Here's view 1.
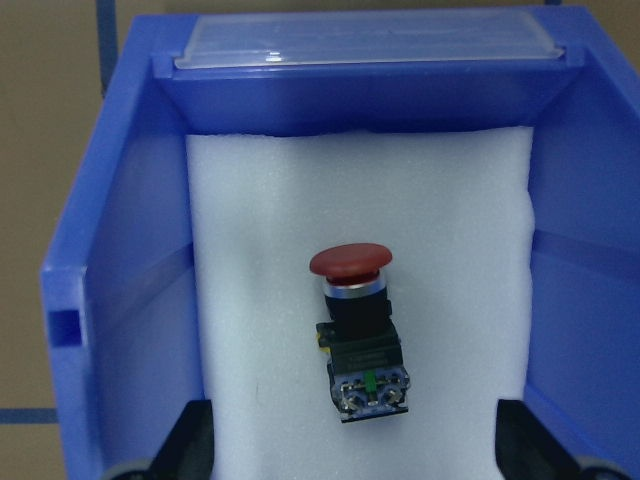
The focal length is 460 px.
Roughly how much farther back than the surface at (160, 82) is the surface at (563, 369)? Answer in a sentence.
Subtracting the depth of the surface at (160, 82) from that of the surface at (563, 369) gives 3.0 centimeters.

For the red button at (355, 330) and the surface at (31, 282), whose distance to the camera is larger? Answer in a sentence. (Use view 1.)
Of the two, the red button at (355, 330) and the surface at (31, 282), the farther is the surface at (31, 282).

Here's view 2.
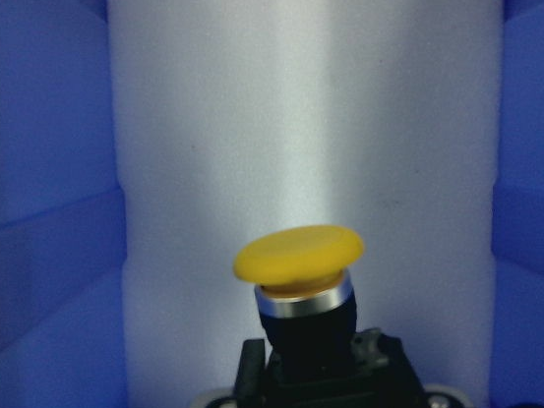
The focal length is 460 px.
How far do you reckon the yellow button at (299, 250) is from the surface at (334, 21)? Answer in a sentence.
The actual distance between the yellow button at (299, 250) and the surface at (334, 21) is close to 11.5 centimeters.

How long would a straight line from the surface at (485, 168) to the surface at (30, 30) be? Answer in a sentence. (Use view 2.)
The distance from the surface at (485, 168) to the surface at (30, 30) is 18.9 centimeters.

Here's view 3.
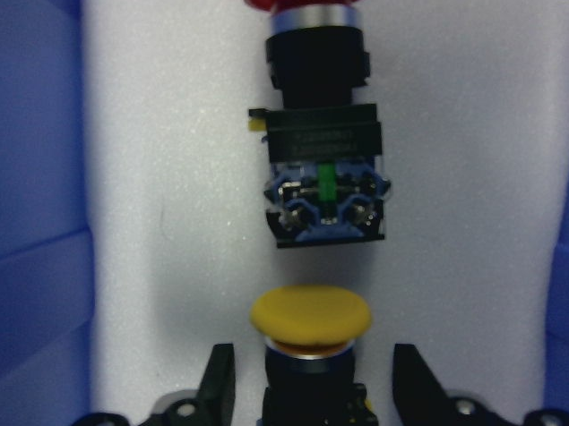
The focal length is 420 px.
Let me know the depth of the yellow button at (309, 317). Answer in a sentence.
The yellow button at (309, 317) appears at a camera distance of 12.7 centimeters.

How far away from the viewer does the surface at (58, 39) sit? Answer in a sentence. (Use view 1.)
The surface at (58, 39) lies at roughly 24.2 centimeters from the camera.

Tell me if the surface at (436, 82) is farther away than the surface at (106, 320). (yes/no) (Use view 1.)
yes

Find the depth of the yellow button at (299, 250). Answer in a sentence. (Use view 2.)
The yellow button at (299, 250) is at a depth of 14.1 centimeters.

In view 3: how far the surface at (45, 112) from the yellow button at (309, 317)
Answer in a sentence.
Between the surface at (45, 112) and the yellow button at (309, 317), the distance is 10.2 centimeters.

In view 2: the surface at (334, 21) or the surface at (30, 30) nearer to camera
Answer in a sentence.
Of the surface at (334, 21) and the surface at (30, 30), the lower depth value goes to the surface at (30, 30).

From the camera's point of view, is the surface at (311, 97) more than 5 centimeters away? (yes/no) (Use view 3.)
yes

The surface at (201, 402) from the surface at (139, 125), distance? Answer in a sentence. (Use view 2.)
Measured point to point, the surface at (201, 402) and the surface at (139, 125) are 13.1 centimeters apart.

